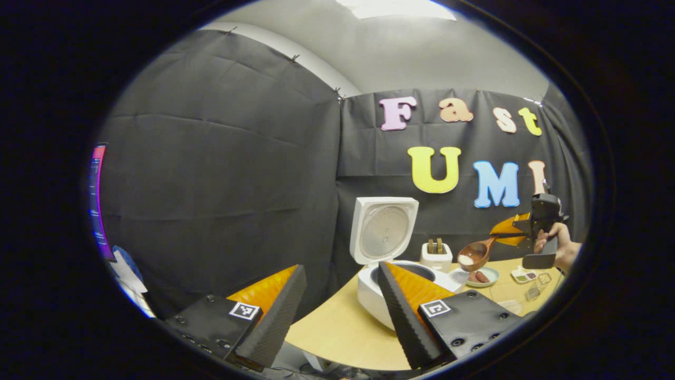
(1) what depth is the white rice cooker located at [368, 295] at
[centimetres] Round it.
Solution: 43 centimetres
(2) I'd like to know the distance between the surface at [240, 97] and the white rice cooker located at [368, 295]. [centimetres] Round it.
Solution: 108 centimetres
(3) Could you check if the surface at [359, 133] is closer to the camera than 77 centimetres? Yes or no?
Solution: No
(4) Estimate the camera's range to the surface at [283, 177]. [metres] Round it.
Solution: 0.89 metres
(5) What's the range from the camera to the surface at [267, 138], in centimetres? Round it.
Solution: 78 centimetres
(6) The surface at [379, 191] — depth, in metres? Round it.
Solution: 1.12 metres
